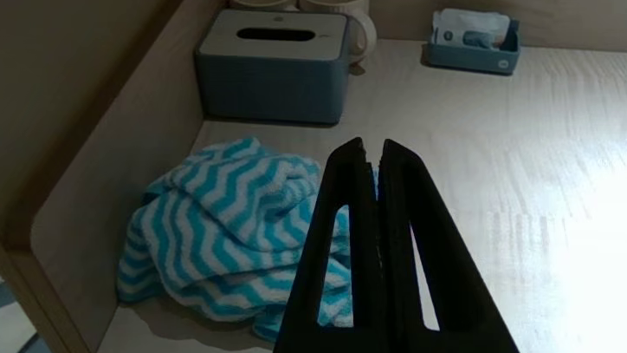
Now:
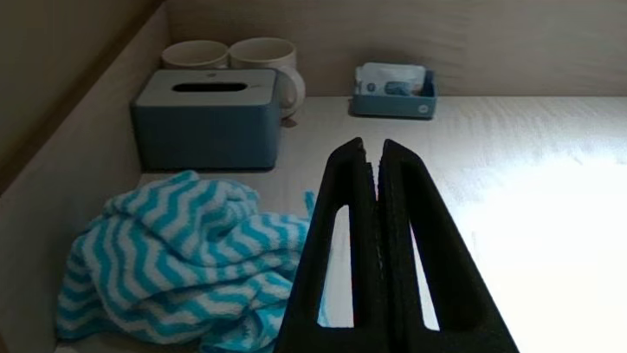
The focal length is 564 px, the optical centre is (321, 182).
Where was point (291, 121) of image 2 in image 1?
[359, 69]
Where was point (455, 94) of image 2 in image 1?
[542, 45]
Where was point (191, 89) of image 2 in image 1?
[257, 36]
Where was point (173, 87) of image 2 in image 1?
[238, 32]
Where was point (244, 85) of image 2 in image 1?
[312, 33]
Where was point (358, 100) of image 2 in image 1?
[433, 49]
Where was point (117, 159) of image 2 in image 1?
[179, 112]
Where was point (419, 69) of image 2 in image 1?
[503, 19]
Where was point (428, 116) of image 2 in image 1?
[507, 72]
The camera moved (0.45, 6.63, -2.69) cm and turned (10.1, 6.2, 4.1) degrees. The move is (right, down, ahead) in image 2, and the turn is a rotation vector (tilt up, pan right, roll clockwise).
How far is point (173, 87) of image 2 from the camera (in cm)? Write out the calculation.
Match in image 1: (238, 32)
Lens distortion: small
With the camera's turn undone = (238, 32) rotated by (-10.1, -6.2, -4.1) degrees = (171, 141)
Shift in y = 141 - 87 = 54 px
Pixels from centre = 141 - 182 = -41 px
Depth = (focal length * move down - pixels from centre * move ahead) / shift = (564 * 6.63 - (-41) * (-2.69)) / 54 = (3739.32 - 110.29) / 54 = 3629.03 / 54 = 67.2 cm
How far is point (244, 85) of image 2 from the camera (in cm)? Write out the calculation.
Match in image 1: (312, 33)
Lens distortion: small
With the camera's turn undone = (312, 33) rotated by (-10.1, -6.2, -4.1) degrees = (245, 138)
Shift in y = 138 - 85 = 53 px
Pixels from centre = 138 - 182 = -44 px
Depth = (focal length * move down - pixels from centre * move ahead) / shift = (564 * 6.63 - (-44) * (-2.69)) / 53 = (3739.32 - 118.36) / 53 = 3620.96 / 53 = 68.3 cm
